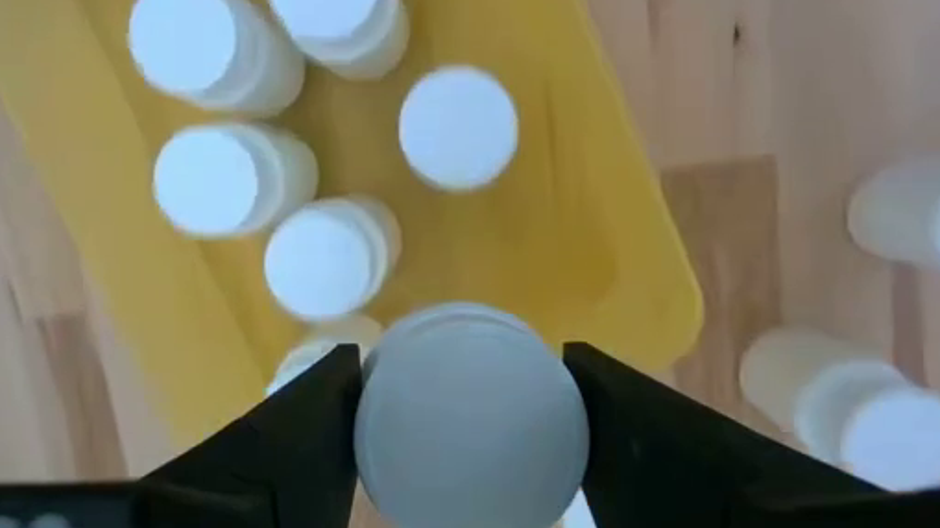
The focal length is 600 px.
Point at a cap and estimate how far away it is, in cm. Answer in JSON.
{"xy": [470, 414], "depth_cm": 8.8}
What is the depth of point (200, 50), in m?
0.19
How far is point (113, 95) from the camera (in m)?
0.27
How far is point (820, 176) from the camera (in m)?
0.24
